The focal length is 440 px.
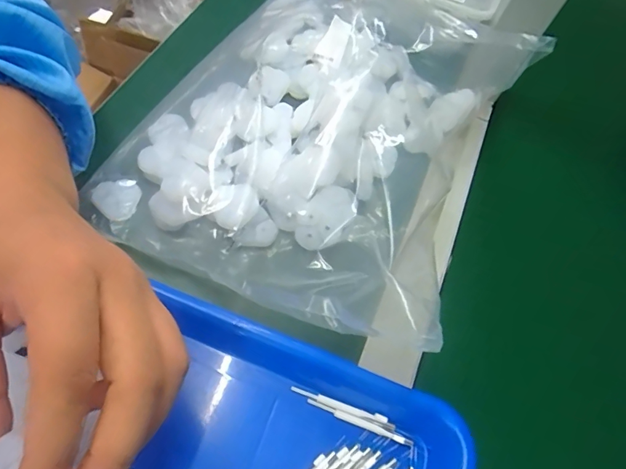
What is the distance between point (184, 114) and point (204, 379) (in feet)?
0.770

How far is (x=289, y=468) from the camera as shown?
0.872ft

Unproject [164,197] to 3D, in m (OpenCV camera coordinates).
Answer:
(-0.118, -0.029, 0.333)

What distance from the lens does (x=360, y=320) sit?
0.265 m

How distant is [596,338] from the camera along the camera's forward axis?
34.80 inches

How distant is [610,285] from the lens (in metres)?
0.849

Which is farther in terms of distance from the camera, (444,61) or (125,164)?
(444,61)

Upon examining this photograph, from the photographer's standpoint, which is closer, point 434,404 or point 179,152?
point 434,404

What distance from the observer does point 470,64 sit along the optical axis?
0.472 metres

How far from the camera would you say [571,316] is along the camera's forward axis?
905mm

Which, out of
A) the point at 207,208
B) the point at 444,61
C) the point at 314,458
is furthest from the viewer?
the point at 444,61

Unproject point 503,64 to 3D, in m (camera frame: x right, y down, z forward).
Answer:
(0.172, -0.156, 0.435)

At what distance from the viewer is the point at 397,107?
0.431 meters

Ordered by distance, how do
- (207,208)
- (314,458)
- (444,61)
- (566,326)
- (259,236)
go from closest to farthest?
1. (314,458)
2. (207,208)
3. (259,236)
4. (444,61)
5. (566,326)

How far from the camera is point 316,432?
27.9 centimetres

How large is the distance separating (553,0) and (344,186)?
16.95 inches

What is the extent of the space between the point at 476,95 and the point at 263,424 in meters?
0.347

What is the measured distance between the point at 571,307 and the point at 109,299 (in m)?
0.935

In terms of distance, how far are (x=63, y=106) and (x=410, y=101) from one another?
30.6cm

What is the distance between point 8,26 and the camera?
243 millimetres

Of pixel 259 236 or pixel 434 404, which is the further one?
pixel 259 236

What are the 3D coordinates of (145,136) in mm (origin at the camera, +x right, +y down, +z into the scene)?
(-151, -88, 379)
